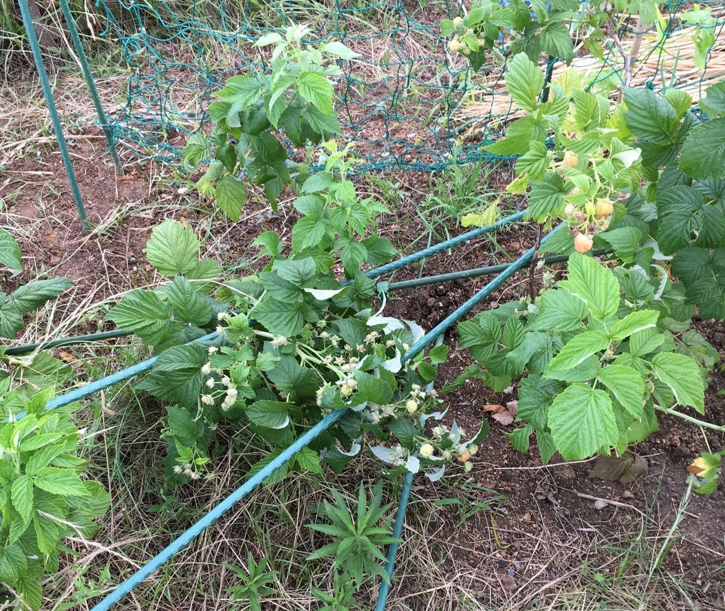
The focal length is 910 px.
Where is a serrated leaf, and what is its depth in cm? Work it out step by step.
Position in the image: (582, 422)
Edge pixels: (581, 384), (583, 459)
Apparent size = √((583 - 581)² + (459 - 384)²) = 75 px
Real size ≈ 8.2 cm
Distance = focal length · real size / apparent size = 910 · 8.2 / 75 = 99.5 cm
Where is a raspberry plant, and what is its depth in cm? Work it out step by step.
Position in the image: (620, 300)
Edge pixels: (584, 456), (628, 90)
Apparent size = √((628 - 584)² + (456 - 90)²) = 369 px
Real size ≈ 45.8 cm
Distance = focal length · real size / apparent size = 910 · 45.8 / 369 = 112.9 cm
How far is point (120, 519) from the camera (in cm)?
137.3
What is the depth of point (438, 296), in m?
1.669
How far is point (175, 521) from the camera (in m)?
1.385
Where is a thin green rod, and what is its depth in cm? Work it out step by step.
Position in the image: (283, 455)
Edge pixels: (96, 608), (562, 225)
Apparent size = √((562 - 96)² + (608 - 225)²) = 603 px
Real size ≈ 73.6 cm
Distance = focal length · real size / apparent size = 910 · 73.6 / 603 = 111.1 cm
